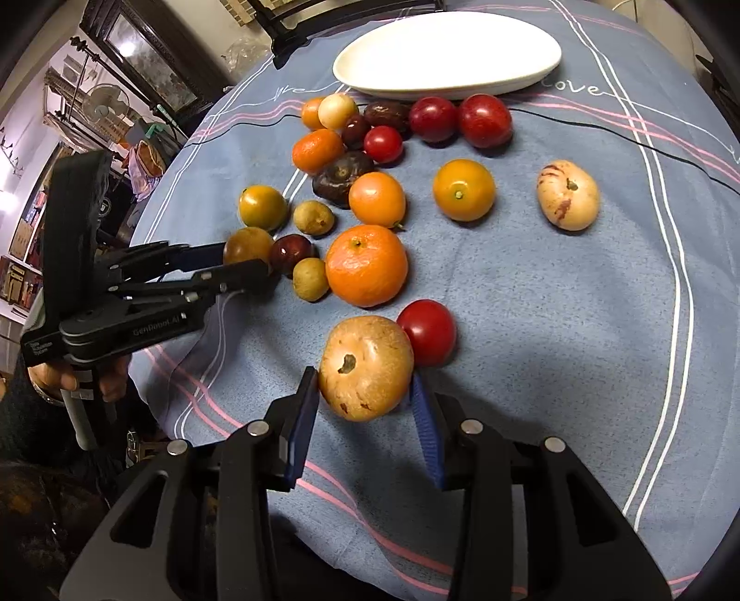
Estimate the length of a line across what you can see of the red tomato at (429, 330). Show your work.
Actual size ~ 3.2 cm
Edge pixels: (416, 300), (444, 362)
Apparent size = sqrt((444 - 416)**2 + (362 - 300)**2) = 68 px
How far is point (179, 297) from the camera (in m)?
0.13
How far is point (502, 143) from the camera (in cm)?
15.7
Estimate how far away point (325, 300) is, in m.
0.18
